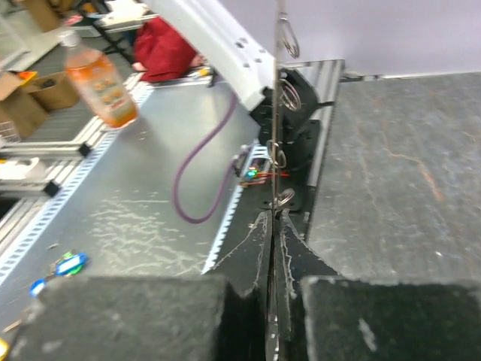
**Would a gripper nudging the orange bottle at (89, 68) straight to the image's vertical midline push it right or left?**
right

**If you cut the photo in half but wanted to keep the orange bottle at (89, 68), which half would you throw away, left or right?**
right

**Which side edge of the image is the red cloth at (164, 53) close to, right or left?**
left

